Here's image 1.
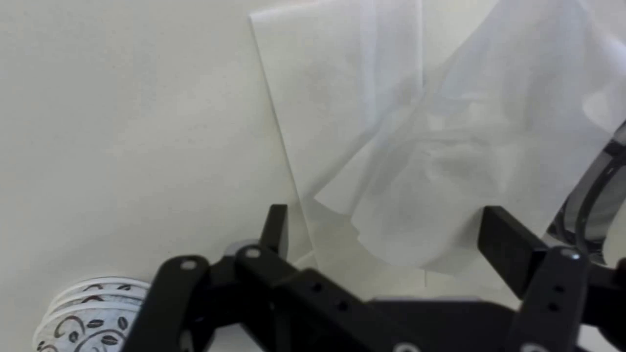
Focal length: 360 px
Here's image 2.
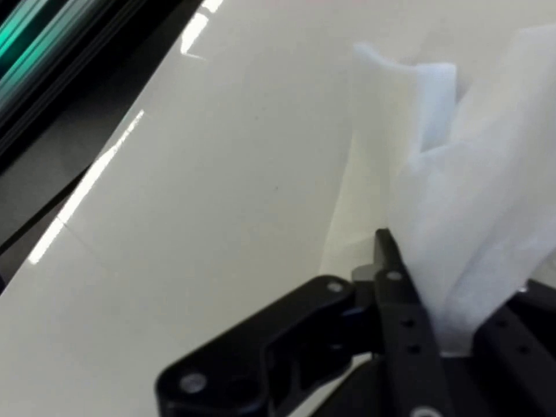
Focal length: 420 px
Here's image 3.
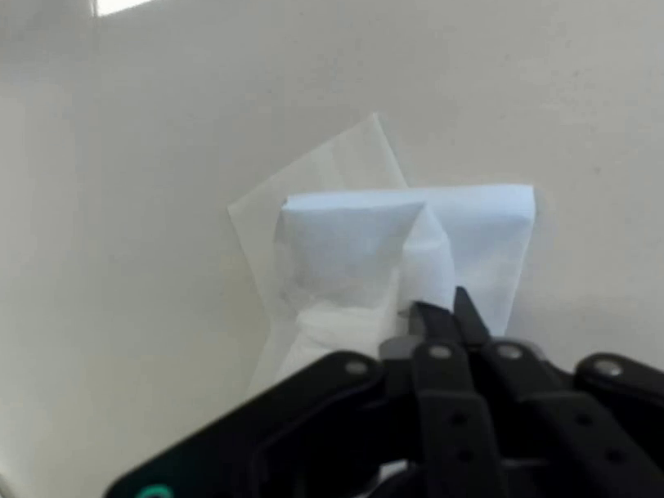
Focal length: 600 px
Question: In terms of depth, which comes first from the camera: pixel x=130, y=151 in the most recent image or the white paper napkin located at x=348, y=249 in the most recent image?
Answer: The white paper napkin located at x=348, y=249 in the most recent image

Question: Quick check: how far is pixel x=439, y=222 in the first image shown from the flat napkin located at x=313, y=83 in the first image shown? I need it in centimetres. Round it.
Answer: Approx. 10 centimeters

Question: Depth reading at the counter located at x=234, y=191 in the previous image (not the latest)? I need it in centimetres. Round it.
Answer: Approx. 20 centimeters

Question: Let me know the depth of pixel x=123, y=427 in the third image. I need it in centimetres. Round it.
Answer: Approx. 31 centimeters

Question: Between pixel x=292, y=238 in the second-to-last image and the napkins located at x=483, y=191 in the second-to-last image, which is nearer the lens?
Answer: The napkins located at x=483, y=191 in the second-to-last image

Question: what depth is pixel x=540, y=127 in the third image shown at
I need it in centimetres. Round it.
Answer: Approx. 20 centimeters

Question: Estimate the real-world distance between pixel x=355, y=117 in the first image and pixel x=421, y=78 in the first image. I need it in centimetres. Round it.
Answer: Approx. 4 centimeters

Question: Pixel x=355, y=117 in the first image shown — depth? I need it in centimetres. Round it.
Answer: Approx. 21 centimeters

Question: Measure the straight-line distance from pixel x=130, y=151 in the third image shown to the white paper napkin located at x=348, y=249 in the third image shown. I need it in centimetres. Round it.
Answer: Approx. 14 centimeters

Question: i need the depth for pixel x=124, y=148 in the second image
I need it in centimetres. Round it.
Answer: Approx. 22 centimeters

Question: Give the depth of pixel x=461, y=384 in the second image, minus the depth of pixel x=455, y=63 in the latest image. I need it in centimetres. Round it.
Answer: -13 centimeters

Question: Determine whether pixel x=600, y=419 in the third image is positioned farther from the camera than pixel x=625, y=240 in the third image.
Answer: No

